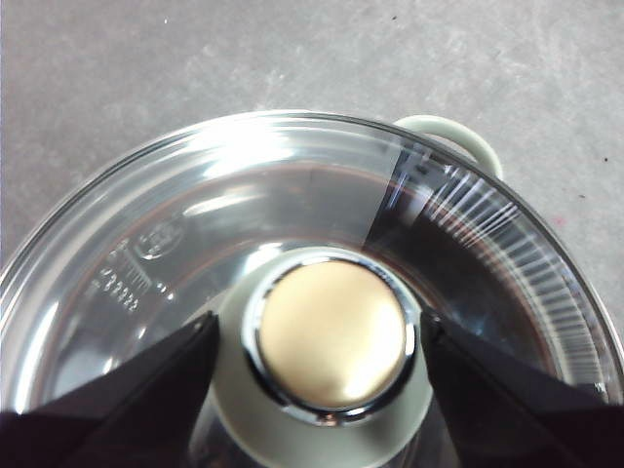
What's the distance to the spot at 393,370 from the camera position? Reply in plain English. The image puts the spot at 393,370 at a depth of 11.6 cm.
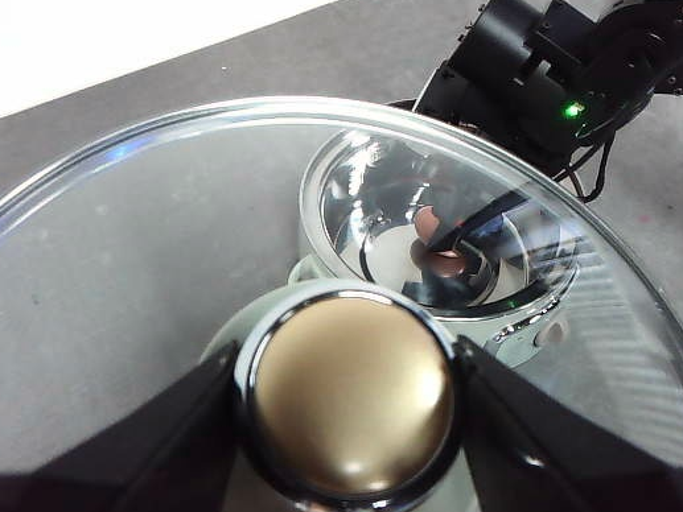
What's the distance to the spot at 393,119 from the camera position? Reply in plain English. The image puts the spot at 393,119 at a depth of 21.6 cm.
